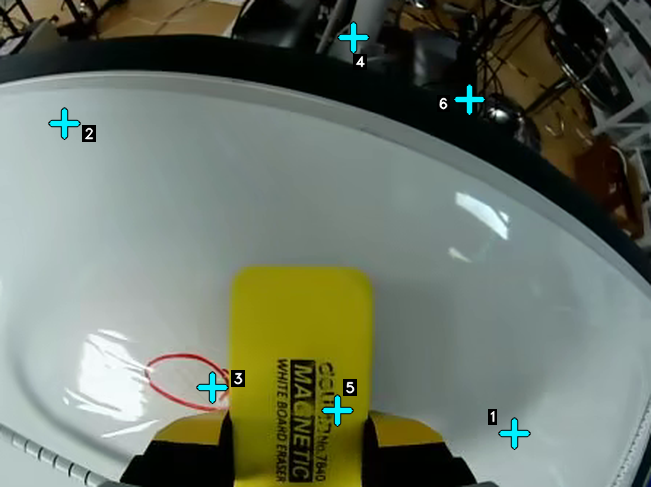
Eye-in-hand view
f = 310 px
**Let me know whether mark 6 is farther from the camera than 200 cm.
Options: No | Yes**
No

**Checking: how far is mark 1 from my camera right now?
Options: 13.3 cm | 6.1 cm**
13.3 cm

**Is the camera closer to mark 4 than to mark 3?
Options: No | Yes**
No

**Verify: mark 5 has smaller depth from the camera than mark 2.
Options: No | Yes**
Yes

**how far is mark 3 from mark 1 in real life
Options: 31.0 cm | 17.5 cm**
17.5 cm

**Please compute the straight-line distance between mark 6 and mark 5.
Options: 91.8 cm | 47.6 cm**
91.8 cm

